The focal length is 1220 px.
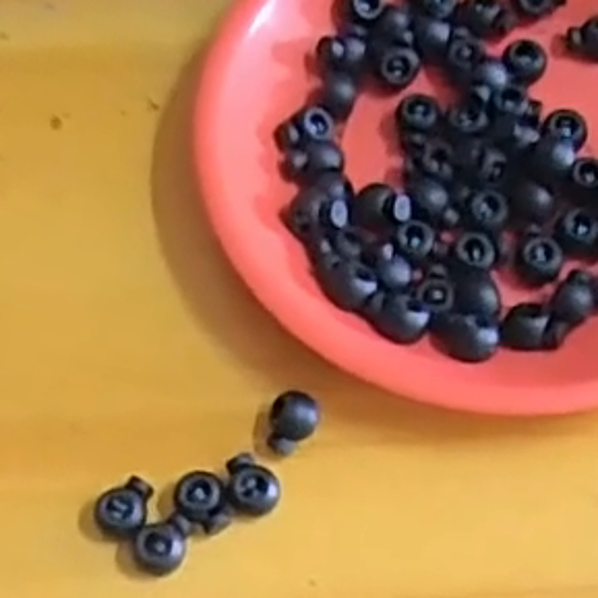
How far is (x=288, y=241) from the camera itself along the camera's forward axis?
0.40 m

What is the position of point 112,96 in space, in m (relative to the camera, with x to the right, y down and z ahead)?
(-0.066, -0.071, 0.446)

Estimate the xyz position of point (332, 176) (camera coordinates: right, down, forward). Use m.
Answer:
(0.011, -0.041, 0.412)

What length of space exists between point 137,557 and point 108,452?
0.04m

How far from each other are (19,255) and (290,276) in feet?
0.32

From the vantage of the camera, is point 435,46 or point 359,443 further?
point 435,46

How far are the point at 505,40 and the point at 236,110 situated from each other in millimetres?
99

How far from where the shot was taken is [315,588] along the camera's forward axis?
14.33 inches

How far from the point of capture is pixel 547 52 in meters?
0.43

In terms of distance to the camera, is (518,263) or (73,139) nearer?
(518,263)

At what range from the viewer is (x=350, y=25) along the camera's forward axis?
43.4cm

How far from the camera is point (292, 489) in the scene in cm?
37.6

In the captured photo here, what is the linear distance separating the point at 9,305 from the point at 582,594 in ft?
0.68

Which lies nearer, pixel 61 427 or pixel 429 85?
pixel 61 427

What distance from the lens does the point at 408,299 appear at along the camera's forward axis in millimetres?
384

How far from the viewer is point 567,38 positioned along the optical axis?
1.429ft

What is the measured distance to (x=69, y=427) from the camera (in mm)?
393

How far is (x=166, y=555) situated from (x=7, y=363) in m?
0.09

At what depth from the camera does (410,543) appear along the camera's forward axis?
0.37 metres

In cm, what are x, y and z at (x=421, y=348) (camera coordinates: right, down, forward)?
(3.8, 1.6, 38.2)

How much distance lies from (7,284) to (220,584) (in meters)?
0.12
